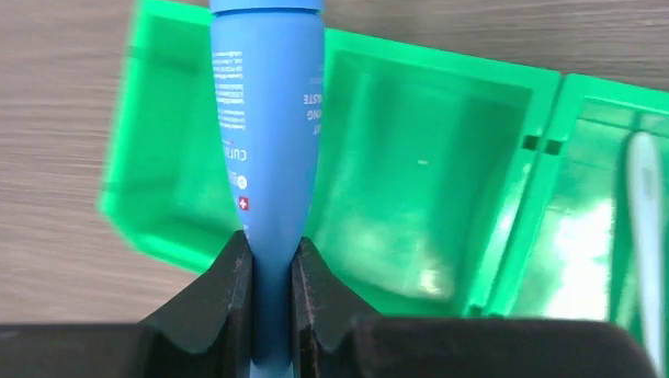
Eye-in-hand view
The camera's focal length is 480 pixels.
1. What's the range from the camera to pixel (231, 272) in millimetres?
105 millimeters.
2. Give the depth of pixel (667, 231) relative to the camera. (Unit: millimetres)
297 millimeters.
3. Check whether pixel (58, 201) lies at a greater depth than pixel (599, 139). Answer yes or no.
Yes.
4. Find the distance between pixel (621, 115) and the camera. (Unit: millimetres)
287 millimeters.
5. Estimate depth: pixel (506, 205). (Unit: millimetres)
242 millimeters.
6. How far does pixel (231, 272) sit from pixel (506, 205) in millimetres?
173 millimeters.
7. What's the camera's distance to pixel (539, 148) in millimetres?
237 millimeters.
